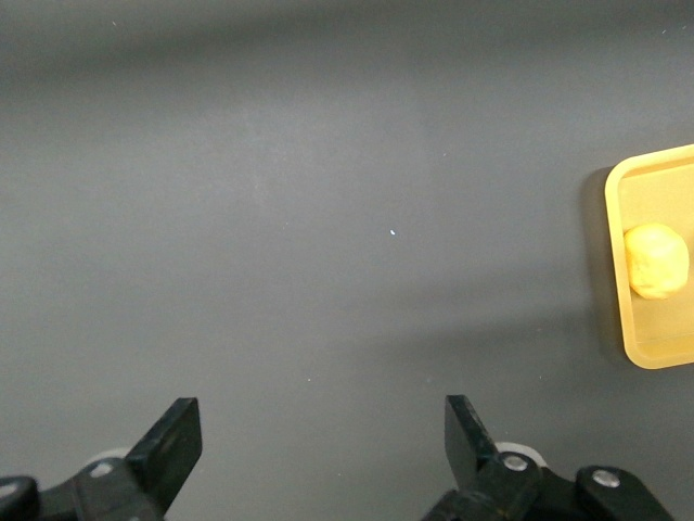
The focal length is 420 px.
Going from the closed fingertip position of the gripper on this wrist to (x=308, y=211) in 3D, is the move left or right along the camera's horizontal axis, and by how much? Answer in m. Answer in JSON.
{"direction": "left", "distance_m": 0.043}

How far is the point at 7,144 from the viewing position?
531 mm

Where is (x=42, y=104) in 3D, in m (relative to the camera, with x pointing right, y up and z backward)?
(-0.386, 0.201, -0.523)

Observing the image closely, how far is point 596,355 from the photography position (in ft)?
1.795

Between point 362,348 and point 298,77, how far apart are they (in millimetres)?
351

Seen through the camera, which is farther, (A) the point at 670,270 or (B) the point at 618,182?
(B) the point at 618,182

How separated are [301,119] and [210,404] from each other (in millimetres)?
396

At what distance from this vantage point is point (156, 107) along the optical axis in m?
0.519

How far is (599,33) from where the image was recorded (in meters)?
0.492

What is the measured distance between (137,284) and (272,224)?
7.85 inches

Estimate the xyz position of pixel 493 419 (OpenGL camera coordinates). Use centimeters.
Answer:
(19.3, -20.8, -56.4)

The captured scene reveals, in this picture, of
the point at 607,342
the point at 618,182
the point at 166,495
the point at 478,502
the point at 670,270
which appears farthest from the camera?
the point at 607,342

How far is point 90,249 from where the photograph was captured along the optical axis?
0.547 meters

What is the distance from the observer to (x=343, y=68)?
0.506 meters

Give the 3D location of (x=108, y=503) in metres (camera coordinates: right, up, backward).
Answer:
(-0.052, -0.051, -0.089)

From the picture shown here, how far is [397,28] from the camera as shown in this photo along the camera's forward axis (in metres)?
0.498

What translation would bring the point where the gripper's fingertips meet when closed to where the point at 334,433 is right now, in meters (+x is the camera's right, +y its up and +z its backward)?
(-0.011, -0.168, -0.409)

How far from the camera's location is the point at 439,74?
0.503 m

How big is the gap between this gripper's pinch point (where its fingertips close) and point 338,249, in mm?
382

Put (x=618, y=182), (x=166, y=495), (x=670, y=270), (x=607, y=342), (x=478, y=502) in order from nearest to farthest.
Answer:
(x=478, y=502) → (x=166, y=495) → (x=670, y=270) → (x=618, y=182) → (x=607, y=342)

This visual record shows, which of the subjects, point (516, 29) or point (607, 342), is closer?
point (516, 29)

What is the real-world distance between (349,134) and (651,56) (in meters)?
0.367

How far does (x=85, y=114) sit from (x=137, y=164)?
88 millimetres

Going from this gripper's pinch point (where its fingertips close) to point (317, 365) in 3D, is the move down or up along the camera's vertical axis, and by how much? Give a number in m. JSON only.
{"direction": "down", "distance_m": 0.071}

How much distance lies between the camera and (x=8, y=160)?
0.533 m

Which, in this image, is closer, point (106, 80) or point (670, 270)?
point (670, 270)

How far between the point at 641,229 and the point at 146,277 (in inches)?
24.22
